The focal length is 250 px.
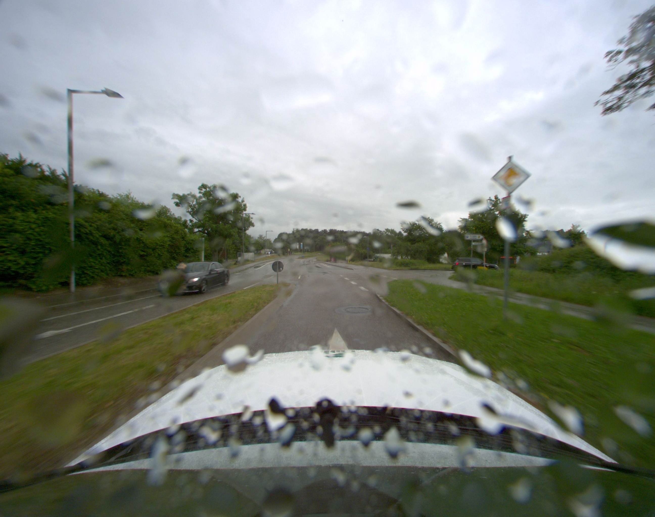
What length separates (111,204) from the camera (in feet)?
45.7

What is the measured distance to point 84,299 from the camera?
10789 mm

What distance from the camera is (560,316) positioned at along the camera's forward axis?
4.59m

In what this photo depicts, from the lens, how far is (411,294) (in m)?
8.33

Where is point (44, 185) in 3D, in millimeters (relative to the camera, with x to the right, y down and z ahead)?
(-12168, -2983, 10371)

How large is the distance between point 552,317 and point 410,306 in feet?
9.26

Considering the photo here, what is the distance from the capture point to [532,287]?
9.02m

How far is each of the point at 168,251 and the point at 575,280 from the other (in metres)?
22.3

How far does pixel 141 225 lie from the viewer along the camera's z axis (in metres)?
14.8

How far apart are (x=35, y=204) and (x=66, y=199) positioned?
1.82 meters

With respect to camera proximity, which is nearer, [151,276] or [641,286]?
[641,286]

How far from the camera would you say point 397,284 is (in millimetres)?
11581

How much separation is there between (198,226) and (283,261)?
83.4 feet

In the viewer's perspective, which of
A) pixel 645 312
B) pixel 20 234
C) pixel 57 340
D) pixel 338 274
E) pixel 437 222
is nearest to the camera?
pixel 57 340

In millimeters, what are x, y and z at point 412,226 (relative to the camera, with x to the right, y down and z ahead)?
(12898, -4920, 39599)

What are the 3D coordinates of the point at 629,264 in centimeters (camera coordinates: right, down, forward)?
(998, 24, 822)

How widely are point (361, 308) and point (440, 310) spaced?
2243mm

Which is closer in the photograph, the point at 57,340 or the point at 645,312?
the point at 57,340

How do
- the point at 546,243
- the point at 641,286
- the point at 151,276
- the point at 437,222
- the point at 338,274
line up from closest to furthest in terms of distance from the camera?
the point at 641,286
the point at 151,276
the point at 338,274
the point at 546,243
the point at 437,222

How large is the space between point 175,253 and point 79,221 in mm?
7641

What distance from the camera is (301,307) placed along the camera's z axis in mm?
7718

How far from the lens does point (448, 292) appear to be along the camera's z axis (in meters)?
7.93

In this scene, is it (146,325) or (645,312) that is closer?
(146,325)
